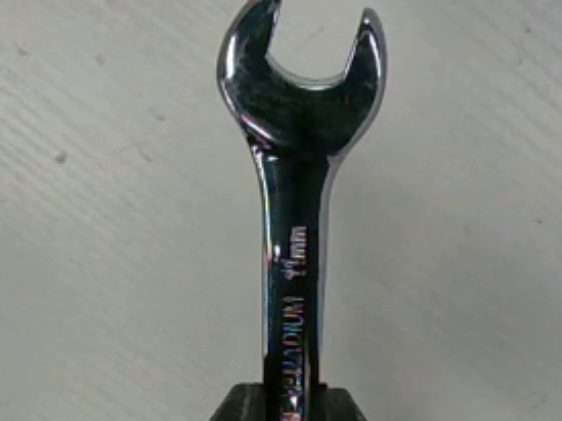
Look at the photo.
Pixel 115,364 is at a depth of 203 mm.
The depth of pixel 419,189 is 184 mm.
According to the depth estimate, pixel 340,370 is 199 mm from the camera.
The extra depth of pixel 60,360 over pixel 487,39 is 31 mm.
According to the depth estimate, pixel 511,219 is 185 mm from the camera.
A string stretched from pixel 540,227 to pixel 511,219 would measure 7 mm.
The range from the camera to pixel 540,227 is 184 mm.
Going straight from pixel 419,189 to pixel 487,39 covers 35 mm.
